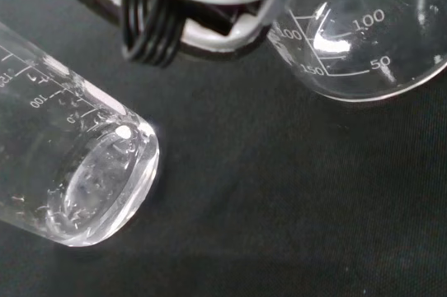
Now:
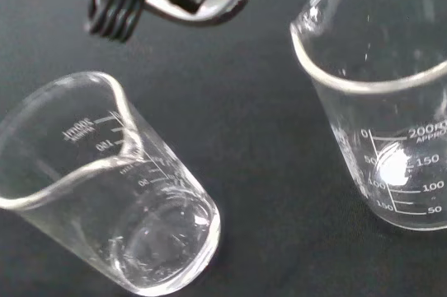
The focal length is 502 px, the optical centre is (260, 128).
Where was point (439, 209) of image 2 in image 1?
[386, 60]
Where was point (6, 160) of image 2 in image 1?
out of view
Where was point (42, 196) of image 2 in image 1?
out of view
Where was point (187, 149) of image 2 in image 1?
[136, 78]
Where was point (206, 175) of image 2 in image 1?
[152, 102]
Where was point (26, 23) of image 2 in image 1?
out of view
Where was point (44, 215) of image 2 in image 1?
out of view
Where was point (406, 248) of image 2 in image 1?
[362, 133]
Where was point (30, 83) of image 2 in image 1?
hidden
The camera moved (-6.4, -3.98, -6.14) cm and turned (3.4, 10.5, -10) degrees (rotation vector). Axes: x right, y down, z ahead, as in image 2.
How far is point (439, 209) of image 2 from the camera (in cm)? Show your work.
Same point in image 1: (386, 60)
Lens distortion: small
Without the rotation = (386, 60) rotated by (-3.4, -10.5, 10) degrees = (298, 106)
Parallax in x = 298 - 439 = -141 px
Pixels from centre = 298 - 260 = 38 px
Depth = (focal length * move right - pixels from centre * move ahead) / parallax = (502 * (-6.4) - 38 * (-6.14)) / (-141) = (-3212.8 - (-233.32)) / (-141) = -2979.48 / (-141) = 21.1 cm
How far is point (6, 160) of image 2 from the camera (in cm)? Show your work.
Same point in image 1: out of view, so can't triangulate
Depth by eye ~ 22.2 cm
